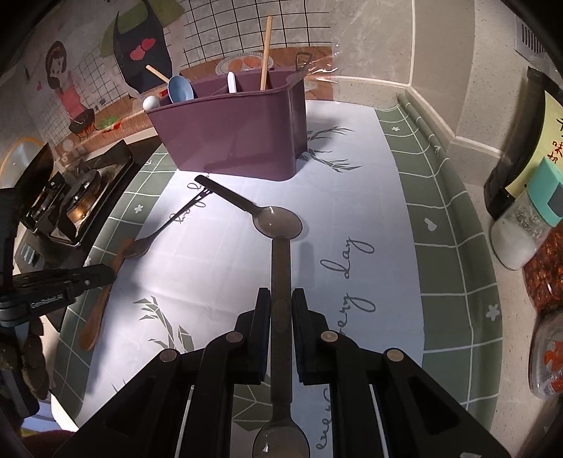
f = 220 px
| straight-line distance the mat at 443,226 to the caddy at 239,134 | 0.223 m |
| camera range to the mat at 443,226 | 0.171 m |
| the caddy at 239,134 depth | 0.192 m |
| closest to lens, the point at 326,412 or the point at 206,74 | The point at 326,412 |
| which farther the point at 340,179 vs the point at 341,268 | The point at 340,179 |
